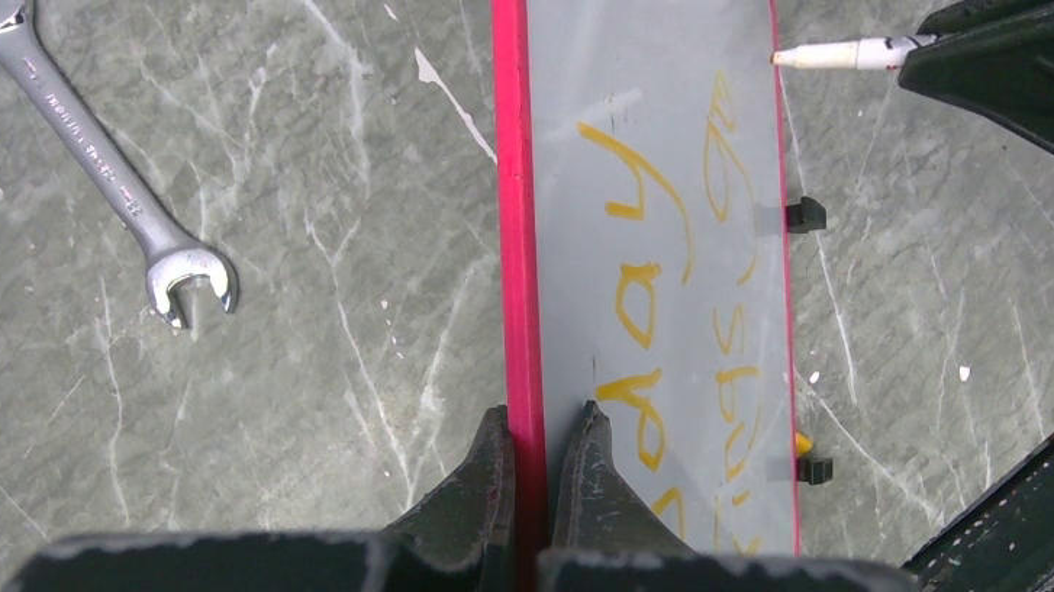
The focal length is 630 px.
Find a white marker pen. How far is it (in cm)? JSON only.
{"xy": [869, 54], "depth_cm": 20.6}
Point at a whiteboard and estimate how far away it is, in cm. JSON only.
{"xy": [664, 301], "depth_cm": 19.1}
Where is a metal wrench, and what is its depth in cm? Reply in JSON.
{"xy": [181, 260], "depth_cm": 33.1}
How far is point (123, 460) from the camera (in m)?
0.331
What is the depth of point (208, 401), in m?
0.338
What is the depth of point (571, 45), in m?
0.148
